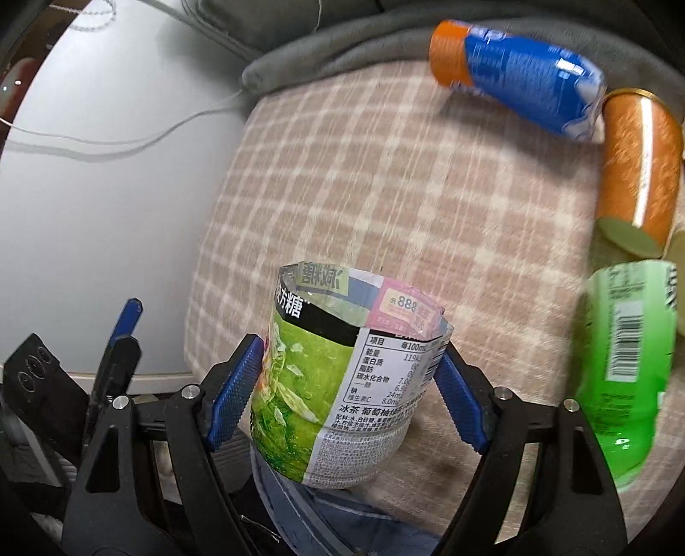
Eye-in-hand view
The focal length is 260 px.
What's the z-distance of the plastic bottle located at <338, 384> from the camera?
7.6 cm
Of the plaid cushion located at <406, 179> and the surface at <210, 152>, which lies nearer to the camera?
the plaid cushion located at <406, 179>
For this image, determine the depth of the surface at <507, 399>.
6.7 cm
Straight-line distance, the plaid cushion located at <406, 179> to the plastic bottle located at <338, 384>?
16.2 cm
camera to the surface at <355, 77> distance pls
23.5 cm
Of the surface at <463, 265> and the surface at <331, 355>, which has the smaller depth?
the surface at <331, 355>
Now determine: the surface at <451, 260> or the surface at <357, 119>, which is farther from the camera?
the surface at <357, 119>
